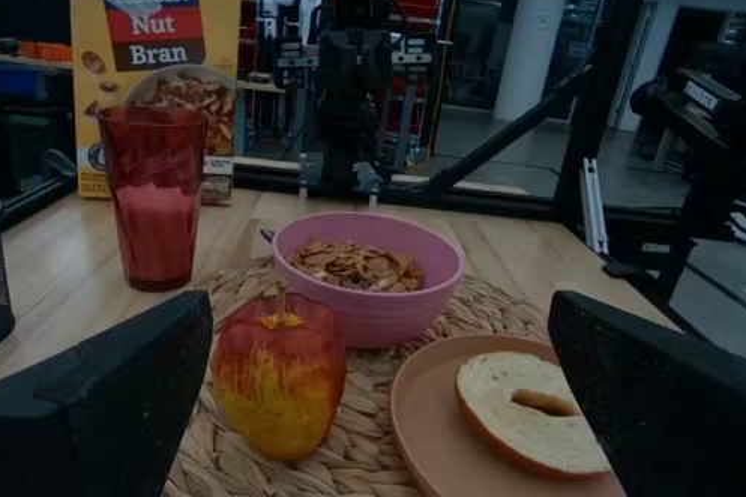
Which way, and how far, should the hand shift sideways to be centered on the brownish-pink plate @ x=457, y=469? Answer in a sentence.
The left-right offset of the brownish-pink plate with respect to the end effector is 5.3cm to the right.

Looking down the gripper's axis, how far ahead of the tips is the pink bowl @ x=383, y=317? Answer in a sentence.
The fingertips would draw even with the pink bowl after a forward move of 19.6cm.

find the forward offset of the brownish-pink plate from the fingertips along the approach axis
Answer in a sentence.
Along where the gripper points, the separation between its tips and the brownish-pink plate is 12.3cm.

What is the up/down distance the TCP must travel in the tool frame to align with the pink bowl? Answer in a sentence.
In the gripper frame, the vertical correction needed to align with the pink bowl is 11.4cm down.

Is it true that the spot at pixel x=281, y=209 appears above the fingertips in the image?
Yes.

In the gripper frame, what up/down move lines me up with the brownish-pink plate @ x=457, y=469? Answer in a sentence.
For the arm to point straight at the brownish-pink plate @ x=457, y=469, its up/down shift in the gripper's own frame is 17.4cm down.

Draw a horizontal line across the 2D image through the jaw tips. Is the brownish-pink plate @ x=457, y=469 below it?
Yes.

